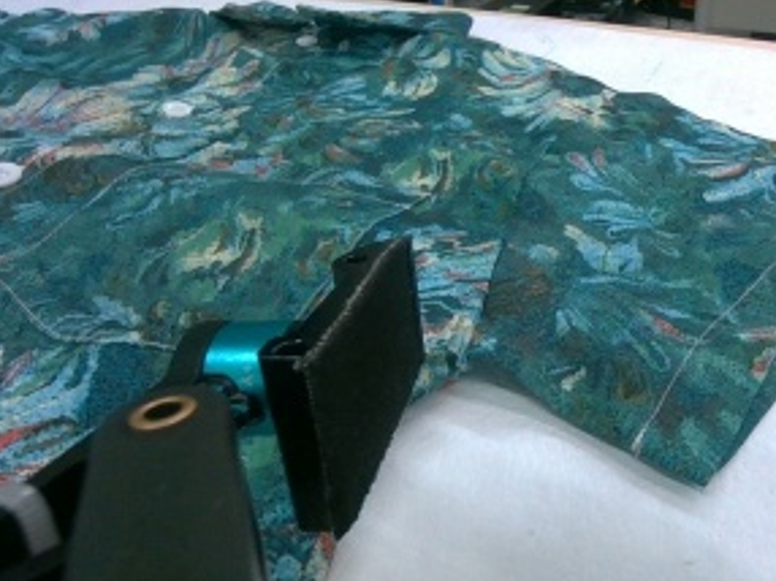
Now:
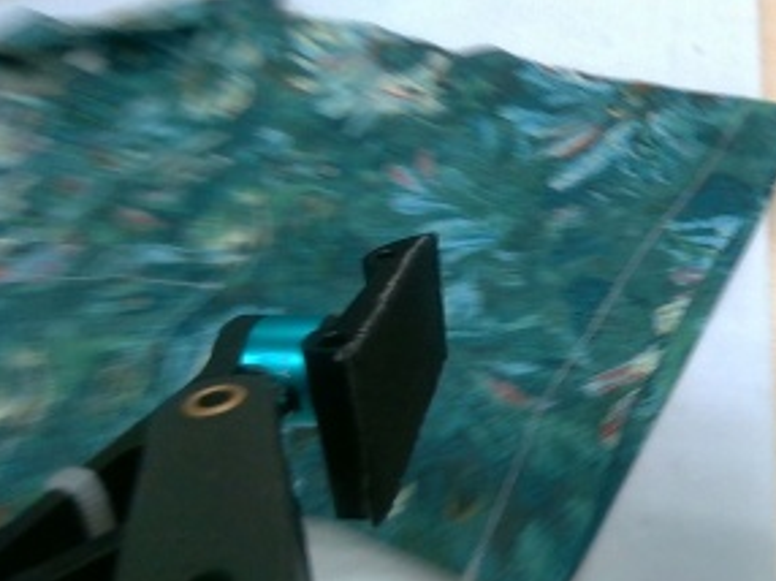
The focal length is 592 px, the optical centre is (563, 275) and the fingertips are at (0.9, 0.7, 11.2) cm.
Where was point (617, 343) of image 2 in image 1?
[761, 313]
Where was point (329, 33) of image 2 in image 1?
[513, 59]
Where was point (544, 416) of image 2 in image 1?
[697, 349]
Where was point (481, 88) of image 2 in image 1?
[645, 119]
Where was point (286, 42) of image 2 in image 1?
[477, 58]
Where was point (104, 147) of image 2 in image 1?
[307, 98]
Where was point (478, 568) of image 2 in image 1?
[643, 438]
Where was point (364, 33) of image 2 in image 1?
[544, 64]
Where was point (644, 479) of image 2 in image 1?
out of view
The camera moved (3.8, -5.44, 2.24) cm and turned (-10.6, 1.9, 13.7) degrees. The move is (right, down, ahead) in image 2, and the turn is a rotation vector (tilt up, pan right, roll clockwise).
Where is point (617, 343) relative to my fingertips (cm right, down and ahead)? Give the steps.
In image 1: (761, 313)
Lens distortion: small
Corrected for the turn = (761, 313) rotated by (10.6, -1.9, -13.7) degrees = (732, 158)
Shift in y = 158 − 343 = -185 px
Pixels from centre = 158 − 275 = -117 px
Depth = (focal length × move down − pixels from centre × move ahead) / shift = (592 × (-5.44) − (-117) × 2.24) / (-185) = (-3220.48 − (-262.08)) / (-185) = -2958.4 / (-185) = 16.0 cm
Right of the camera = (x − centre x) × depth / focal length = (617 − 563) × 16.0 / 592 = 1.5 cm
Down from the camera = (y − centre y) × depth / focal length = (343 − 275) × 16.0 / 592 = 1.8 cm
Offset = (right, down, depth) − fingertips = (1.5, 1.8, 16.0) − (0.9, 0.7, 11.2) = (0.6, 1.1, 4.8) cm
Between the fingers? no
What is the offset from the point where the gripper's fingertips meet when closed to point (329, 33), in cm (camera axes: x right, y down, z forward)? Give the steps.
In image 1: (513, 59)
Lens distortion: small
Corrected for the turn = (513, 59) rotated by (10.6, -1.9, -13.7) degrees = (420, -53)
Shift in x = 420 − 329 = 91 px
Pixels from centre = 420 − 563 = -143 px
Depth = (focal length × move right − pixels from centre × move ahead) / shift = (592 × 3.8 − (-143) × 2.24) / 91 = (2249.6 − (-320.32)) / 91 = 2569.92 / 91 = 28.2 cm
Right of the camera = (x − centre x) × depth / focal length = (329 − 563) × 28.2 / 592 = -11.1 cm
Down from the camera = (y − centre y) × depth / focal length = (33 − 275) × 28.2 / 592 = -11.5 cm
Offset = (right, down, depth) − fingertips = (-11.1, -11.5, 28.2) − (0.9, 0.7, 11.2) = (-12.0, -12.2, 17.0) cm
Between the fingers? no
